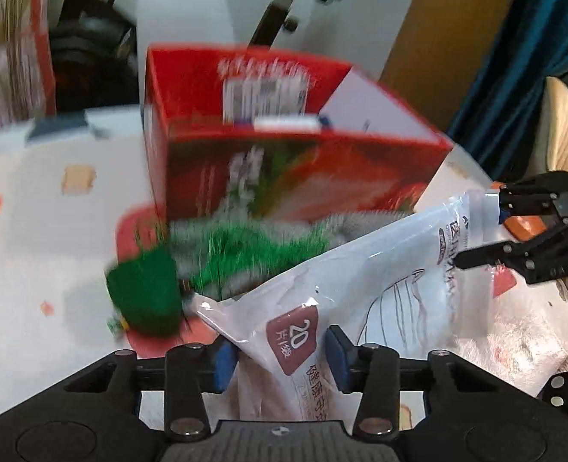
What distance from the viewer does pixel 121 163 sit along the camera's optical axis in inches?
13.94

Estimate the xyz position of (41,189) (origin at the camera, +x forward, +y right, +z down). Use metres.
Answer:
(0.292, -0.280, -0.054)

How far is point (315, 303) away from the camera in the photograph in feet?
0.478

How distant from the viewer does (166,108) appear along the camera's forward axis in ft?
1.283

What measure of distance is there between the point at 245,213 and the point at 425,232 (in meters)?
0.150

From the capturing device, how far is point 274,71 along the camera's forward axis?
1.363 feet

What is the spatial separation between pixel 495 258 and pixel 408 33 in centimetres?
72.9

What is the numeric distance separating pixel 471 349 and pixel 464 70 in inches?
34.80

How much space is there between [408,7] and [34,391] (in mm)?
1016

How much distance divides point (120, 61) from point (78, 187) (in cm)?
63.8

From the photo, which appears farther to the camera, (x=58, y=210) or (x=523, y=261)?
(x=58, y=210)

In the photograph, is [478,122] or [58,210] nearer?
[58,210]

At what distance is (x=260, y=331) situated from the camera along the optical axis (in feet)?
0.417

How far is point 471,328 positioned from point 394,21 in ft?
2.714

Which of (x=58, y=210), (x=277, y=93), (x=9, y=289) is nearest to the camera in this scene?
(x=9, y=289)

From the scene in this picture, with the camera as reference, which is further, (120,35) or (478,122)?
(478,122)

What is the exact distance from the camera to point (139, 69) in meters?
0.710

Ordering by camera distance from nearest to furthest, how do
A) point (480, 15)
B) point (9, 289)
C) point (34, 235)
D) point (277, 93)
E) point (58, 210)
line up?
point (9, 289) < point (34, 235) < point (58, 210) < point (277, 93) < point (480, 15)

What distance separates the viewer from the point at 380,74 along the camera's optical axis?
81.9 cm

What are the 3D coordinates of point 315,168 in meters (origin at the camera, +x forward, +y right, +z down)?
(0.271, 0.027, -0.053)

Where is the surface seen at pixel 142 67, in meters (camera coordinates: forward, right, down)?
(0.710, -0.368, -0.436)

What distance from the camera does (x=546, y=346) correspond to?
0.310 metres

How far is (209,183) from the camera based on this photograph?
23.9 cm
